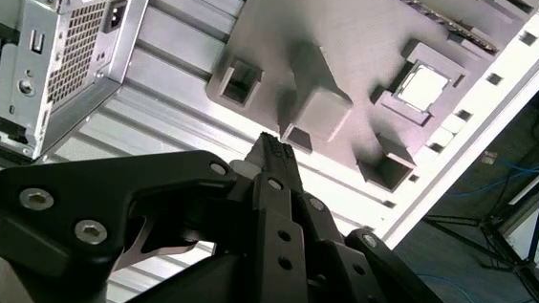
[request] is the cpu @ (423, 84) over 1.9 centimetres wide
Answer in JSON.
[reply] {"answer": true}
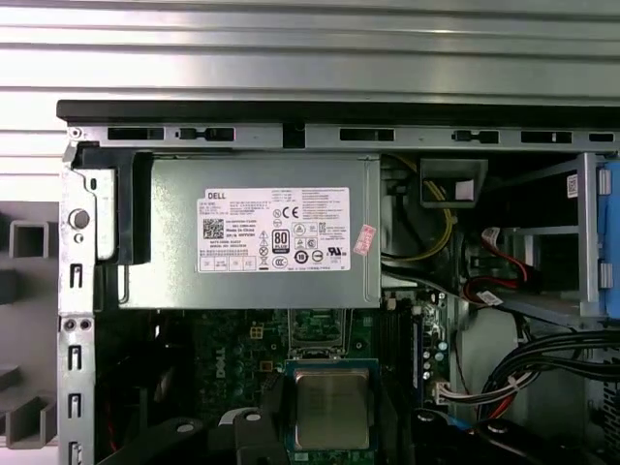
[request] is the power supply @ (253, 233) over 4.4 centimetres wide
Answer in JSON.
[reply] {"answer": true}
